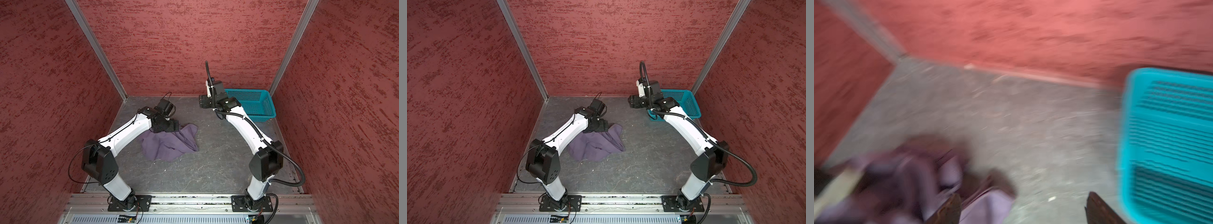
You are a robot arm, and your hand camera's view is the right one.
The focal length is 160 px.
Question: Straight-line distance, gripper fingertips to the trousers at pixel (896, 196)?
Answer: 0.365 m

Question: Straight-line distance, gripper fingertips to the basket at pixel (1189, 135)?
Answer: 0.438 m

